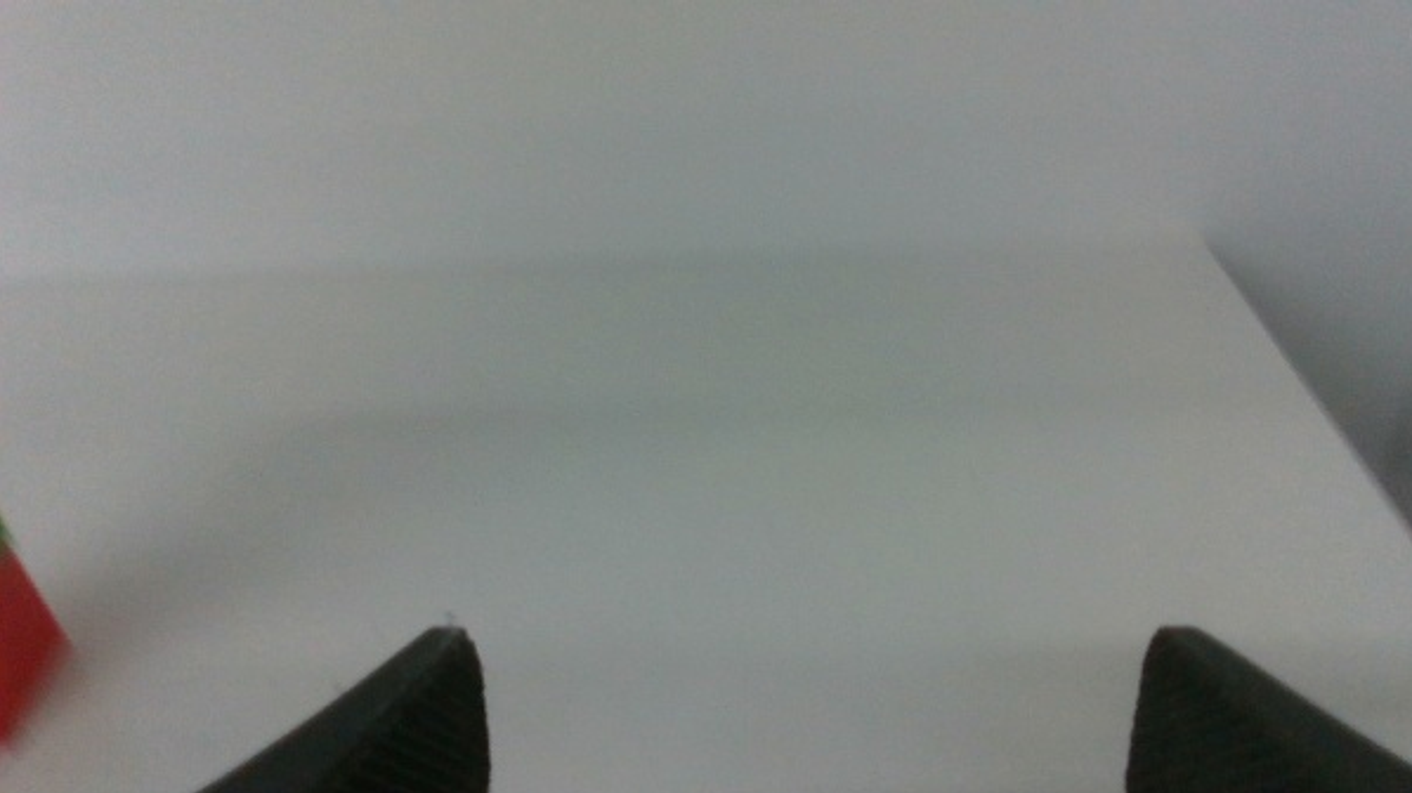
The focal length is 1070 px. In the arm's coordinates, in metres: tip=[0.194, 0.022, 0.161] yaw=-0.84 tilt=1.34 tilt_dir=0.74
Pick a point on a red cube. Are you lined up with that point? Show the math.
Red cube: pixel (17, 643)
Spot straight below the gripper: below the picture
Error right in the picture: about -0.254 m
Error up in the picture: about 0.170 m
Picture right, in the arm's axes = (cos(yaw), sin(yaw)) = (cos(-0.84), sin(-0.84)) = (0.667, -0.745)
Picture up, in the arm's axes = (-sin(yaw), cos(yaw)) = (0.745, 0.667)
Move = error right * picture right + error up * picture up = -0.254 * (0.667, -0.745) + 0.170 * (0.745, 0.667) = (-0.043, 0.303) m
New position = tip + move = (0.194, 0.022) + (-0.043, 0.303) = (0.151, 0.325) m
Length of the move = sqrt((-0.043)^2 + 0.303^2) = 0.306 m
Lined up (within 0.02 m)? 0.306 >= 0.02, so no
